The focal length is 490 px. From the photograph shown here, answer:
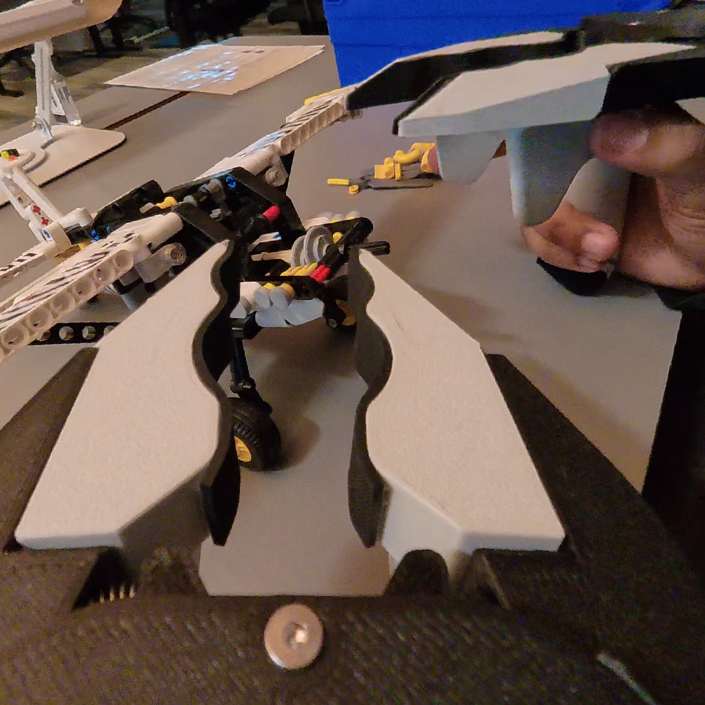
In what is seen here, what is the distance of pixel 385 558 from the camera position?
18.3 centimetres

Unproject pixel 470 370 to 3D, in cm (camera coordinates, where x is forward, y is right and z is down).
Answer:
(9.4, 2.1, 0.3)

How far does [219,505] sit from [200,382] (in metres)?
0.021

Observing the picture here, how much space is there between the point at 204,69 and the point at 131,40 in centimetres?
500.2

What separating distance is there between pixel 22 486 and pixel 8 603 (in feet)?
0.054

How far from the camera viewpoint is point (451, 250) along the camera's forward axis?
0.310m

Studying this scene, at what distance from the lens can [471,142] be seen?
0.218 meters

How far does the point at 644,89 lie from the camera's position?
0.519 feet

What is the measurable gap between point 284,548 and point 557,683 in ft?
0.483

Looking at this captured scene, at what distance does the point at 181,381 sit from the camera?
0.085 metres

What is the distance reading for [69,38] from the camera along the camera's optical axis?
4315mm

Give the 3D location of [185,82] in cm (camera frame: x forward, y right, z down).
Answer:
(65.1, -24.3, -39.0)

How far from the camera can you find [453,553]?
0.225 ft

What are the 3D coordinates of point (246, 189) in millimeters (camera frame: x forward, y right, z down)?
(188, -43, -66)

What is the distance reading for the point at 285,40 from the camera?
779 mm

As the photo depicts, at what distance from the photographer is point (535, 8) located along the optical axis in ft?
1.302
